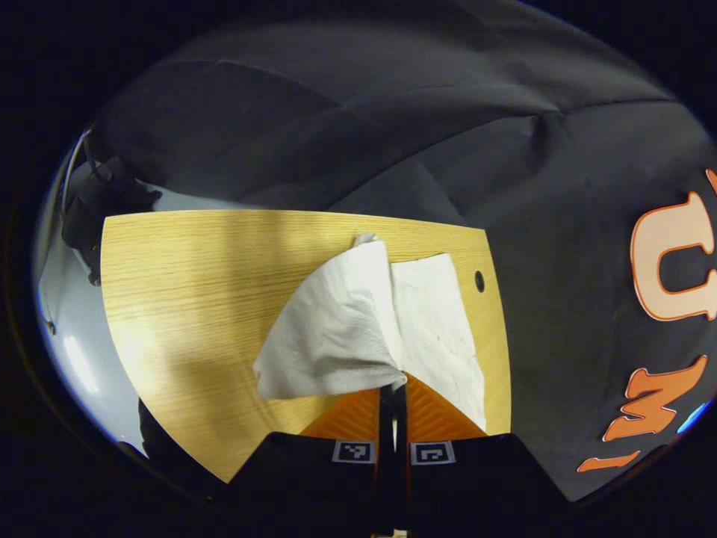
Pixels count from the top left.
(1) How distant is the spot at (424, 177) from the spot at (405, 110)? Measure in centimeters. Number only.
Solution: 22.7
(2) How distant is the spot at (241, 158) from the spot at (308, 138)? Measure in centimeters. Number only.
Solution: 20.4
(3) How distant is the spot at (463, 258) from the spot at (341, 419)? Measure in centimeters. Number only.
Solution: 49.9
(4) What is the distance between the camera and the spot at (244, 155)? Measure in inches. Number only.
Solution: 20.3
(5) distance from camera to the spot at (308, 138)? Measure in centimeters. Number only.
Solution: 47.7
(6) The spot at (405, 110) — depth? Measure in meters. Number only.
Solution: 0.394
